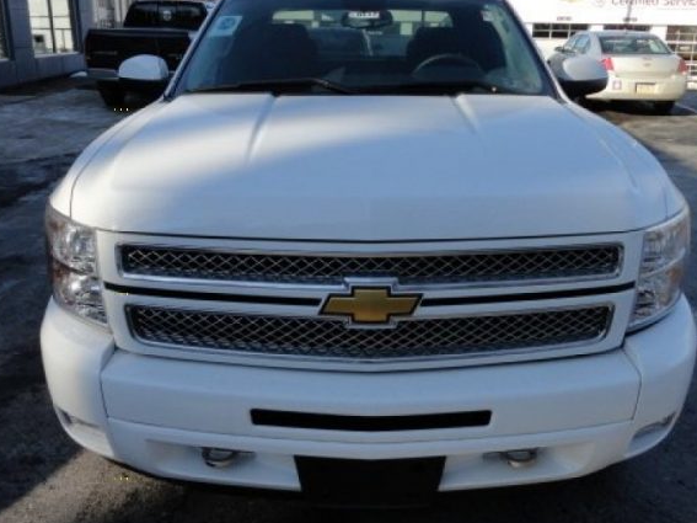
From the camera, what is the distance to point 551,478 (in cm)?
202

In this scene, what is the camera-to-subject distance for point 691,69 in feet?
102

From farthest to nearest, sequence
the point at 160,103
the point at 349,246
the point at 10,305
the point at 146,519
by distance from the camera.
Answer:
the point at 10,305 → the point at 160,103 → the point at 146,519 → the point at 349,246

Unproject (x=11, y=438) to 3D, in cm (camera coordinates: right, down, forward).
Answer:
(-135, 71, 289)

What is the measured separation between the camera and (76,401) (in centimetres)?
203

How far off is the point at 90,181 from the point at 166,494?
45.4 inches

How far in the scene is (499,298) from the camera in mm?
1918

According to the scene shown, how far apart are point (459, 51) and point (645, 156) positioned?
1297mm

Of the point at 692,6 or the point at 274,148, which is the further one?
the point at 692,6

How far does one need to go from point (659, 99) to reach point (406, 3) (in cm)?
1023

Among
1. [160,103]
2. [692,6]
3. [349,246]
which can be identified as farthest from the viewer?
[692,6]

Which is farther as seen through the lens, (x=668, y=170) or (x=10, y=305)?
(x=668, y=170)

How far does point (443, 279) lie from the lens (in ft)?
6.23

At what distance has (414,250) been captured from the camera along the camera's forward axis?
1.84 metres

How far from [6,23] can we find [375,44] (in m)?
14.5

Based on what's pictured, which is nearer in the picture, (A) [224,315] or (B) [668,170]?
(A) [224,315]

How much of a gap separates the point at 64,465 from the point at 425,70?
2.22 m

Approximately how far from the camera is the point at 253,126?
7.91 ft

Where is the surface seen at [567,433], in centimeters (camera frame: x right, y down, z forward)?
(60, 47, 193)

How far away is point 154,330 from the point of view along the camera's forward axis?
2001mm

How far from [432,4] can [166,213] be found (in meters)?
2.27

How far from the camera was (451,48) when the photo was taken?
11.0 ft

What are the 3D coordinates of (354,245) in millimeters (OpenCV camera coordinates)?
(16, -42, 1840)
